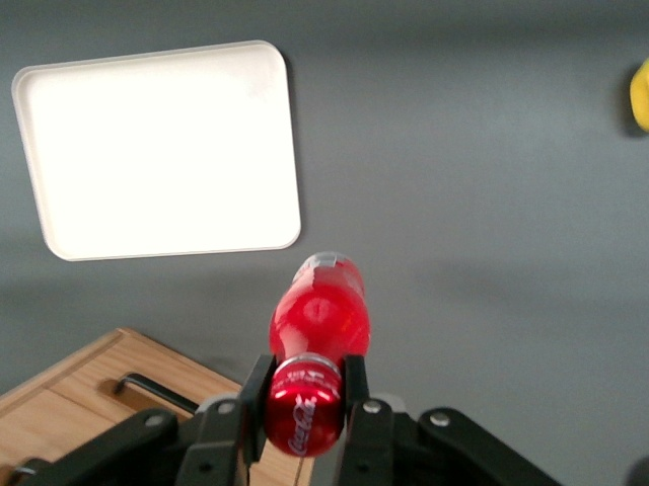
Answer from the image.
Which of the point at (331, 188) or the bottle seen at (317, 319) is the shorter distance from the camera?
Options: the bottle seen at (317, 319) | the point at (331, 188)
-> the bottle seen at (317, 319)
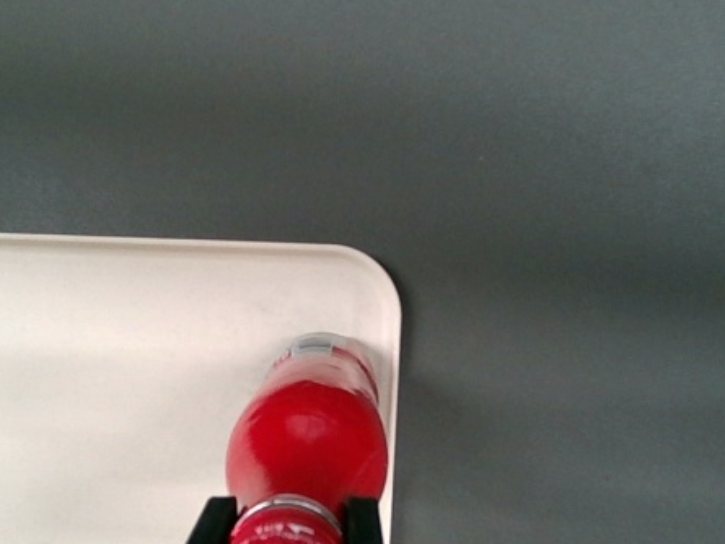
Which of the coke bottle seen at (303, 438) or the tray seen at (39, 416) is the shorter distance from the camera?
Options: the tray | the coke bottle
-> the coke bottle
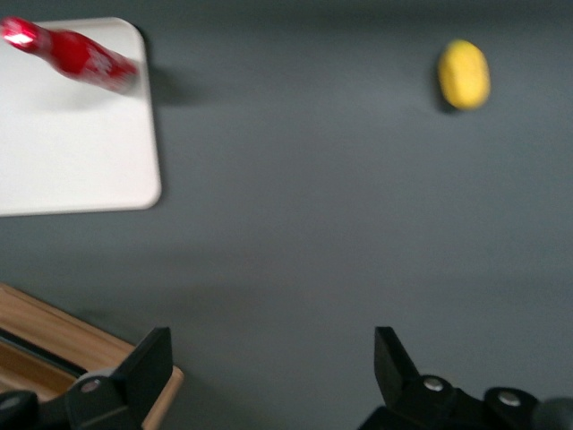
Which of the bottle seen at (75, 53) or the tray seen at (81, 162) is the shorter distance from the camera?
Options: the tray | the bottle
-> the bottle
